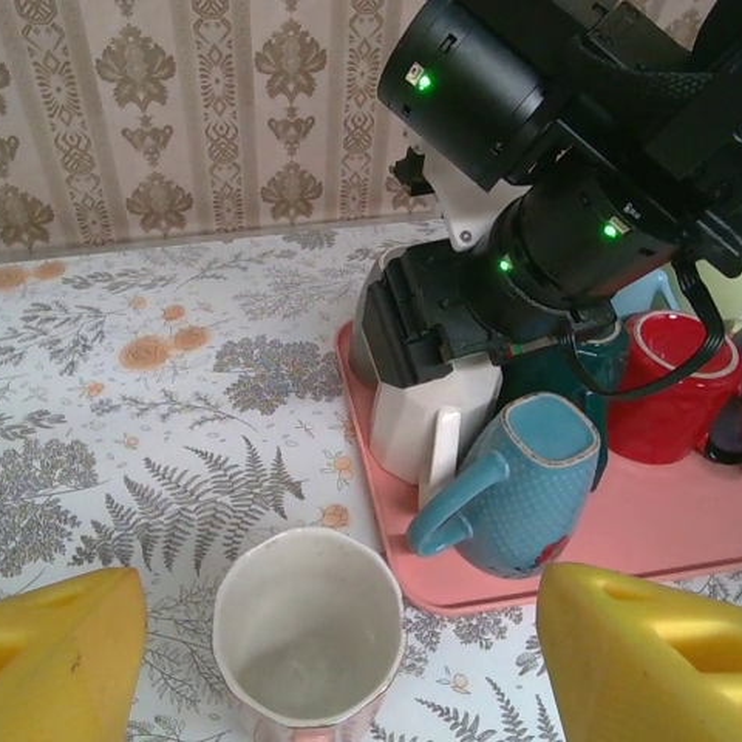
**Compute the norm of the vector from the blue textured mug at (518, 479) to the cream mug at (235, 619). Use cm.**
16.6

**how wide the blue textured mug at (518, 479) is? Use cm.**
7.6

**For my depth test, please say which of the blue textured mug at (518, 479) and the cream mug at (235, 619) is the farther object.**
blue textured mug

